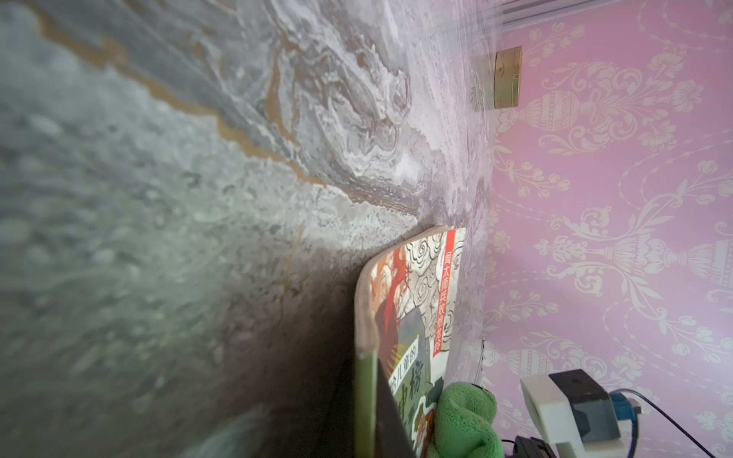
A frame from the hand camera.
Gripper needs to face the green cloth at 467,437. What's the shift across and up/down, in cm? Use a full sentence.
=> The in-plane displacement between the gripper axis and the green cloth at 467,437 amounts to 7.8 cm to the right and 13.3 cm down.
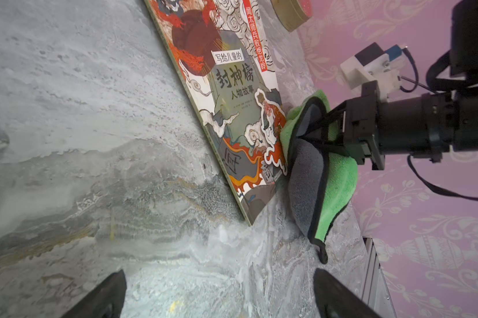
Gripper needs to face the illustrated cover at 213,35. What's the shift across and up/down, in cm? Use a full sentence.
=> The in-plane displacement between the gripper axis and the illustrated cover at 213,35 amounts to 0.7 cm to the left and 11.7 cm up.
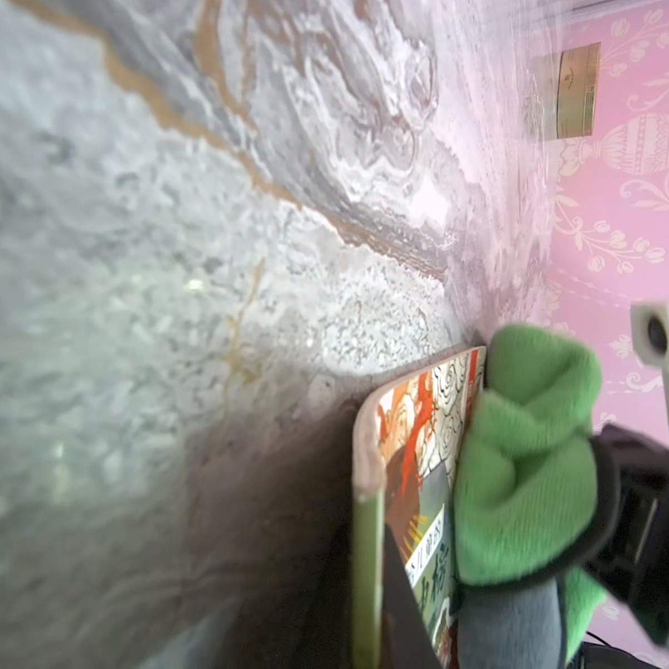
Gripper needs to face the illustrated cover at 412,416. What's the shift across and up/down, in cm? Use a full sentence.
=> The in-plane displacement between the gripper axis and the illustrated cover at 412,416 amounts to 1.5 cm to the right and 0.8 cm up.
